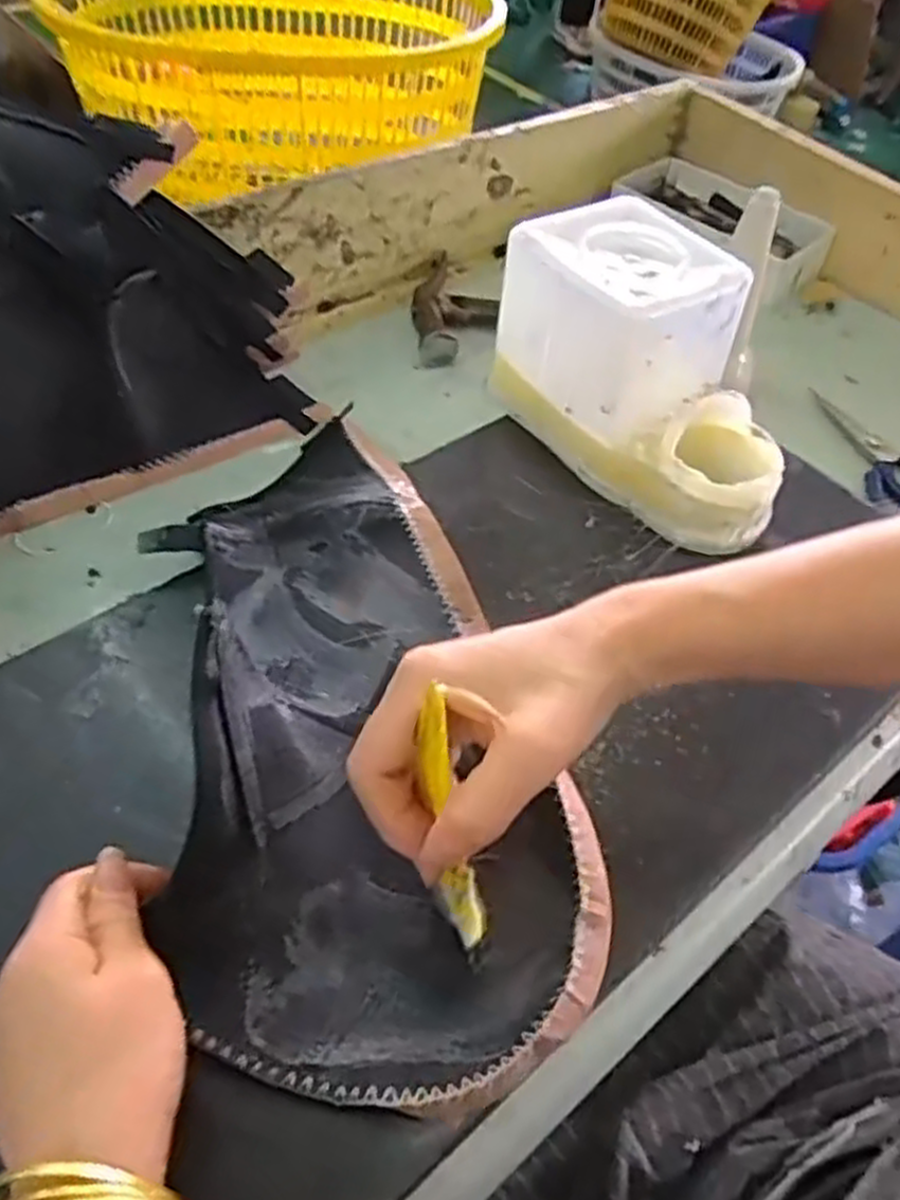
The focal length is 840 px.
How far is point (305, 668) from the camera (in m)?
0.352
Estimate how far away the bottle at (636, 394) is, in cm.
51.9
